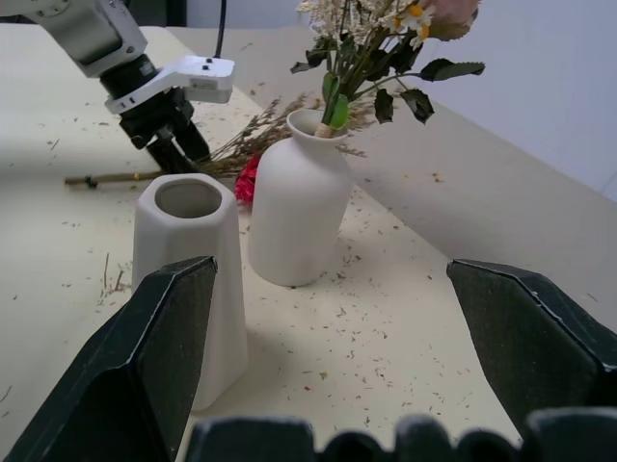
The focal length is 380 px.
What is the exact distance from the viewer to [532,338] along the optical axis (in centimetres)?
7.0

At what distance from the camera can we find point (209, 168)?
1.290 feet

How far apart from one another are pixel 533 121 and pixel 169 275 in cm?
72.8

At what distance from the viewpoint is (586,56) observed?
22.17 inches

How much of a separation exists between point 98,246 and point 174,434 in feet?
0.986

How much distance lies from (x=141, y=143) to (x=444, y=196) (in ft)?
1.271

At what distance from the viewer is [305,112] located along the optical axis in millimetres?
290

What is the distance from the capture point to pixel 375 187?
0.499 metres

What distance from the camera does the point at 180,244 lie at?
168 mm

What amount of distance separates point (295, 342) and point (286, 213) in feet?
0.336

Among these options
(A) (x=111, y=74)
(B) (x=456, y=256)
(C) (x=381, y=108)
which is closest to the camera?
(C) (x=381, y=108)

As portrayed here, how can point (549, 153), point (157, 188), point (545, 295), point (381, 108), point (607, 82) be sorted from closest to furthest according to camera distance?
point (545, 295) < point (157, 188) < point (381, 108) < point (607, 82) < point (549, 153)

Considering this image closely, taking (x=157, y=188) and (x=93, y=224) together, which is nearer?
(x=157, y=188)

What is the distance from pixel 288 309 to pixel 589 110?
581mm

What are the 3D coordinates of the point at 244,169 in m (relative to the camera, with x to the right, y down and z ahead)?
(-0.059, -0.060, 0.379)

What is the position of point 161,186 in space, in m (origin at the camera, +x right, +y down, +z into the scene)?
(-0.067, -0.021, 0.178)

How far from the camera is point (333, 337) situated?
1.019ft

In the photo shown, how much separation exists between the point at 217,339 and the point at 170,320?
0.493 feet

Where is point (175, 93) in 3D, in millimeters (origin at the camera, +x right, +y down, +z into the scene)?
(-116, -124, 343)

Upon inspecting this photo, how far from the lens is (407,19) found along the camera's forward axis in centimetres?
21.6

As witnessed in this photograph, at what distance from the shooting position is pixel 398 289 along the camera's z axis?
36.9cm

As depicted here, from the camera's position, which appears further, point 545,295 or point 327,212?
point 327,212

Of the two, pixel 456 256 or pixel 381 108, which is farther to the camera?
pixel 456 256
